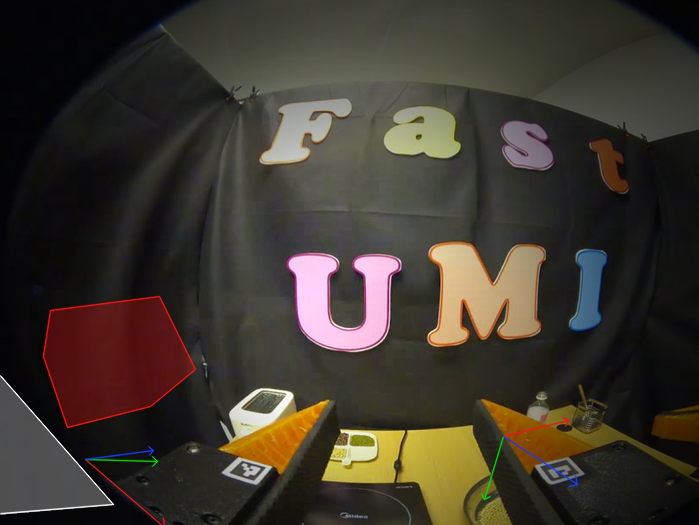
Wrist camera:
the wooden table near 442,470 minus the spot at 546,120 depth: -8.2 inches
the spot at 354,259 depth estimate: 29.3 inches
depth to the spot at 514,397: 25.3 inches
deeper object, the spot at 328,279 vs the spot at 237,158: the spot at 237,158
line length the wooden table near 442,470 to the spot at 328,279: 25.7 inches
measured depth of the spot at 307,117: 33.6 inches
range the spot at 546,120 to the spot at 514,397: 43.5 inches
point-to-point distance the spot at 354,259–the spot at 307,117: 24.3 inches
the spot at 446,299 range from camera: 26.6 inches
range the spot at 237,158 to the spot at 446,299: 34.5 inches
